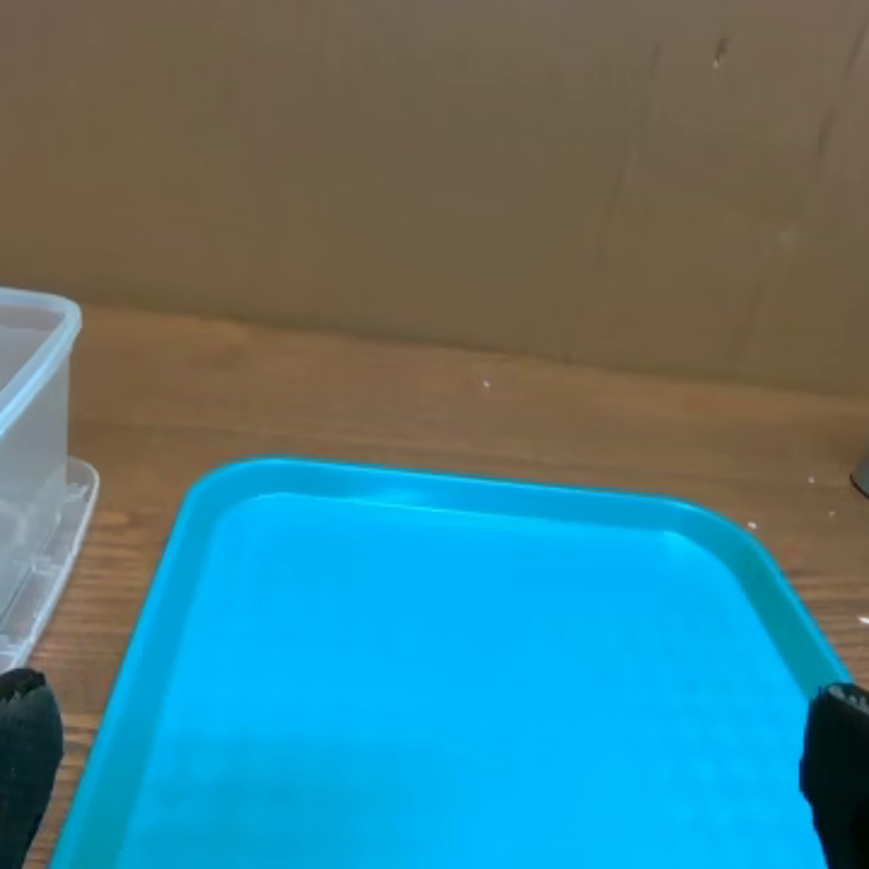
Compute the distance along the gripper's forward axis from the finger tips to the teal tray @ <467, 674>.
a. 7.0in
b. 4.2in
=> a. 7.0in
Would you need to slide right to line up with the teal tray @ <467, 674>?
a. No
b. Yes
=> b. Yes
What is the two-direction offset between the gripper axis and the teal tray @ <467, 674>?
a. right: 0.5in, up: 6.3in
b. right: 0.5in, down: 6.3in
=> b. right: 0.5in, down: 6.3in
